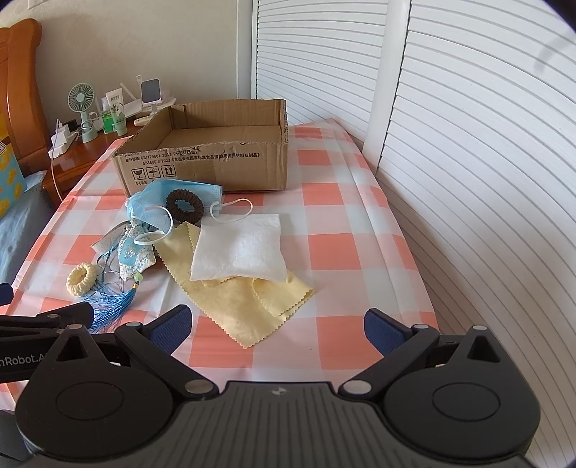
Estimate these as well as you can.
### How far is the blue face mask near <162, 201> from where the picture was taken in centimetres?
29.3 centimetres

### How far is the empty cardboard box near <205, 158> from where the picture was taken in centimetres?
33.2 centimetres

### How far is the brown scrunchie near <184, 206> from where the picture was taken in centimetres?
31.8 centimetres

